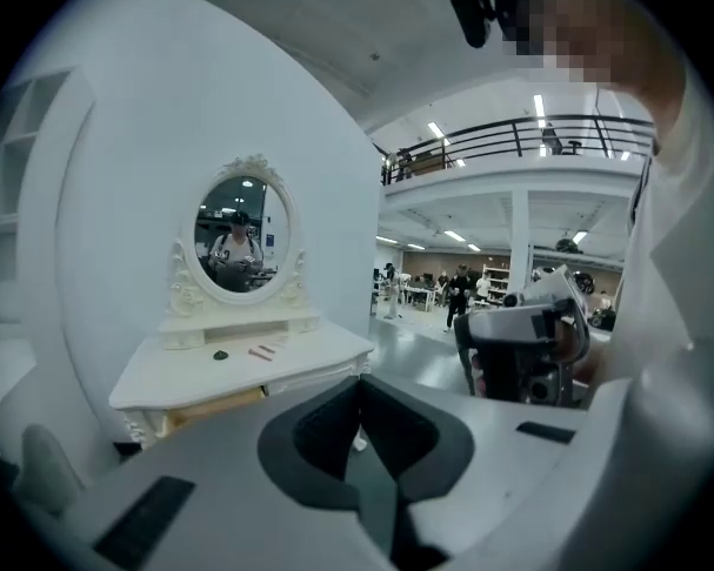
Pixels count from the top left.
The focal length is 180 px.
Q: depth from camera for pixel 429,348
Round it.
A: 2.7 m
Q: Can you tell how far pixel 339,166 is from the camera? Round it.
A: 1.0 m
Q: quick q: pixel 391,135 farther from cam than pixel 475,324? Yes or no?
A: yes
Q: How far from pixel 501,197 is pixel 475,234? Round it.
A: 2.2 m
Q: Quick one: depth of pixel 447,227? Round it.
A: 4.3 m
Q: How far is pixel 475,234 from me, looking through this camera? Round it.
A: 4.2 m
